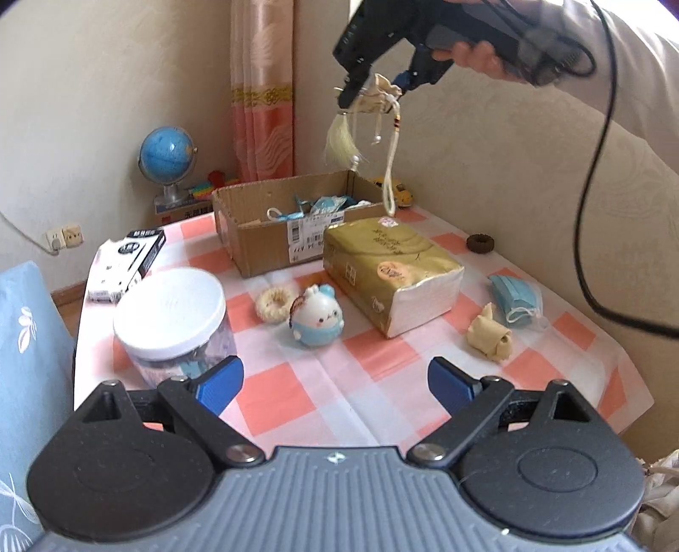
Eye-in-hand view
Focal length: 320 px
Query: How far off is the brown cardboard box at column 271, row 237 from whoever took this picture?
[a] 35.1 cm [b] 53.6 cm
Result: [a] 35.1 cm
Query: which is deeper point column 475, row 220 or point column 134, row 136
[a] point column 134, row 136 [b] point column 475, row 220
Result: [a] point column 134, row 136
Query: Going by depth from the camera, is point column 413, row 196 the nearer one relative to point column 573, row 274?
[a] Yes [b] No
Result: [b] No
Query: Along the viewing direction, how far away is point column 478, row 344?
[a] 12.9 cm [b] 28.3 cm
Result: [b] 28.3 cm
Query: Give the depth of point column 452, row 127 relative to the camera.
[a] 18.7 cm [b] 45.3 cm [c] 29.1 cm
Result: [b] 45.3 cm
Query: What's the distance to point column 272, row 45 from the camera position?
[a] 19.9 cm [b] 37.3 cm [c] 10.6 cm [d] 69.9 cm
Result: [d] 69.9 cm
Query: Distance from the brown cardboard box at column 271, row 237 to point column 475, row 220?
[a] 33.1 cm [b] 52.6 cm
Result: [a] 33.1 cm
